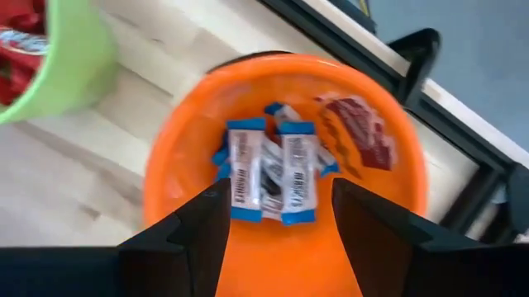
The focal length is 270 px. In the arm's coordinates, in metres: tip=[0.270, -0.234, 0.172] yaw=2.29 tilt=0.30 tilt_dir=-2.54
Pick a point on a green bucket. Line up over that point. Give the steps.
Green bucket: at (72, 82)
Going straight down, the gripper lands at: (269, 159)
Gap right in the image ≈ -0.144 m
Gap up in the image ≈ 0.060 m
Image right, in the arm's axes = (cos(yaw), sin(yaw)) = (cos(2.29), sin(2.29)) = (-0.659, 0.752)
Image up, in the arm's axes = (-sin(yaw), cos(yaw)) = (-0.752, -0.659)
Move = gap right × image right + gap up × image up = -0.144 × (-0.659, 0.752) + 0.060 × (-0.752, -0.659) = (0.050, -0.148) m
New position = tip + move = (0.270, -0.234) + (0.050, -0.148) = (0.320, -0.382) m
Length of the move = √(0.050² + (-0.148)²) = 0.156 m
Lined up already (within 0.02 m)? 0.156 ≥ 0.02, so no
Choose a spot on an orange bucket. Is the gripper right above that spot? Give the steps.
Orange bucket: at (285, 261)
Going straight down, the gripper lands at: (269, 159)
Gap right in the image ≈ 0.014 m
Gap up in the image ≈ -0.091 m
Image right, in the arm's axes = (cos(yaw), sin(yaw)) = (cos(2.29), sin(2.29)) = (-0.659, 0.752)
Image up, in the arm's axes = (-sin(yaw), cos(yaw)) = (-0.752, -0.659)
Move = gap right × image right + gap up × image up = 0.014 × (-0.659, 0.752) + (-0.091) × (-0.752, -0.659) = (0.059, 0.070) m
New position = tip + move = (0.270, -0.234) + (0.059, 0.070) = (0.329, -0.164) m
Length of the move = √(0.059² + 0.070²) = 0.092 m
Lined up (within 0.02 m)? 0.092 ≥ 0.02, so no
